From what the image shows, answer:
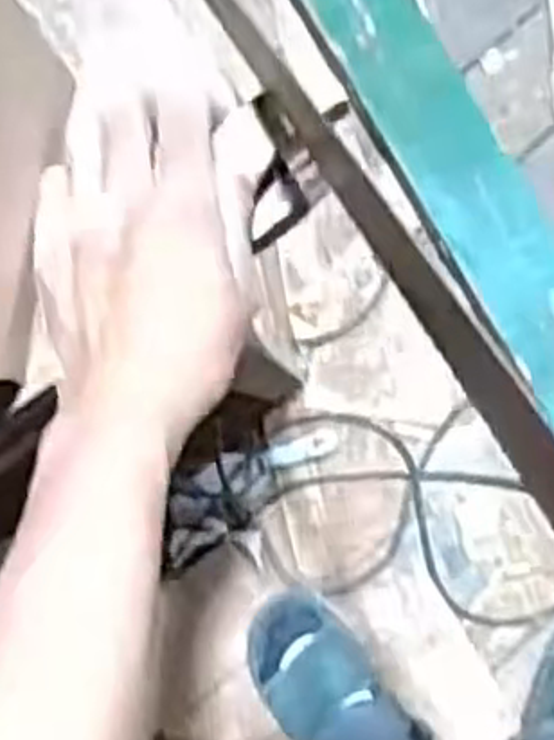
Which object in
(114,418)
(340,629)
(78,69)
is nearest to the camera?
(114,418)

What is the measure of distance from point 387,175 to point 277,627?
0.523 metres

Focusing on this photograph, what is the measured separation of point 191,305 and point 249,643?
93.2 centimetres

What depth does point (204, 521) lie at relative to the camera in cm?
136.5

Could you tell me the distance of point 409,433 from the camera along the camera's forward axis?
56.32 inches

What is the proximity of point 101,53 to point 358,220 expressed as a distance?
91.5 cm

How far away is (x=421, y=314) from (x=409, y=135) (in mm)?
197

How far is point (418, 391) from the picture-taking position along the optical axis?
4.718ft

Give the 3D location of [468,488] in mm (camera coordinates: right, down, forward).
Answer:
(218, 137, 1426)

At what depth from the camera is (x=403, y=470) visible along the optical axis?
1.427m

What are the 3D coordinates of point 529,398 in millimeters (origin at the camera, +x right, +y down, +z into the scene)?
(279, 34, 1396)

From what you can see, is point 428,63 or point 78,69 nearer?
point 78,69

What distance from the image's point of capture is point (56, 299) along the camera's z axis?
1.571ft

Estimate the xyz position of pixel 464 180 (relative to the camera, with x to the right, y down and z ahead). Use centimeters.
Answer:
(20.5, -20.5, 140.2)

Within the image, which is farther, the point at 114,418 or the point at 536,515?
the point at 536,515

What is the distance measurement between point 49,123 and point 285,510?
0.956 m

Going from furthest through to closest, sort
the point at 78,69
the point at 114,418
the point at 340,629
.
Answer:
the point at 340,629, the point at 78,69, the point at 114,418

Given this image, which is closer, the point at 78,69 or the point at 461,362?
the point at 78,69

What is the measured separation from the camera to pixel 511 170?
54.56 inches

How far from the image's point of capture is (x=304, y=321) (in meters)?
1.462

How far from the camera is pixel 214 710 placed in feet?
4.353

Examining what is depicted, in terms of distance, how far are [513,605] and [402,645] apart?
135mm

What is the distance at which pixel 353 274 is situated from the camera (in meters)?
1.434
